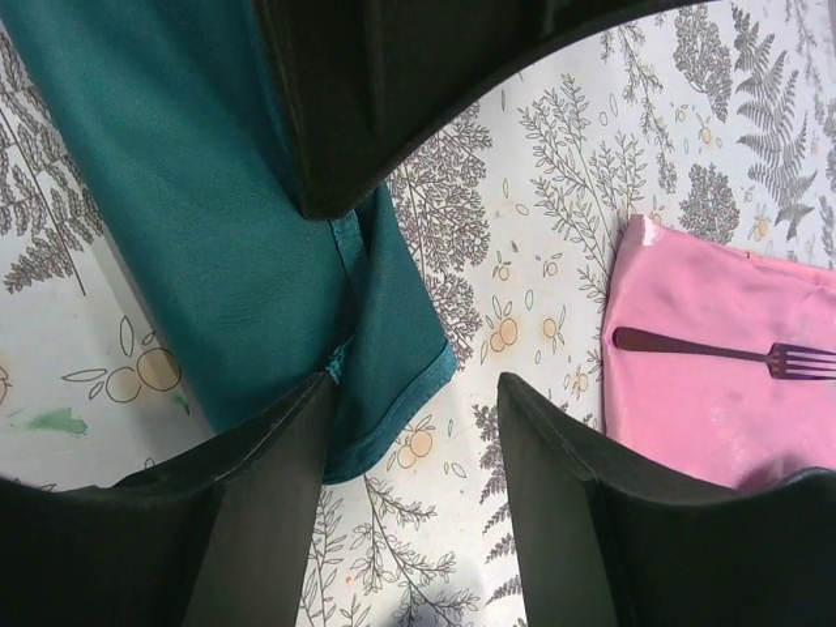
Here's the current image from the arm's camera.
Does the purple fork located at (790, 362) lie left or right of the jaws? right
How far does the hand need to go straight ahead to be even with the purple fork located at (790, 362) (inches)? 4.6
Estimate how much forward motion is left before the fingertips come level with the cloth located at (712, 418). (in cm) 6.2
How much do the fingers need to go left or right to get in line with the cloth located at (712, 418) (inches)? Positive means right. 6.6
